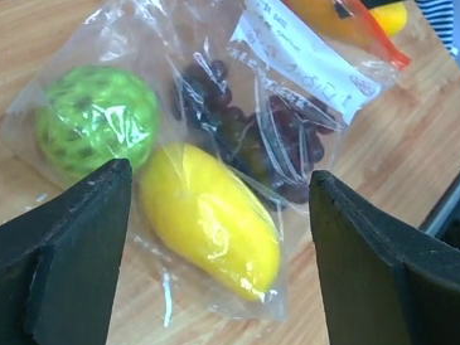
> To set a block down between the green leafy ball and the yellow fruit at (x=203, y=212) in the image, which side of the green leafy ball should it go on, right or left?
right
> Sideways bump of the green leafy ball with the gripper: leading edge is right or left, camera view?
left
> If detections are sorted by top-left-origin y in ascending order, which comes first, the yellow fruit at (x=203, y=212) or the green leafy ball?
the green leafy ball
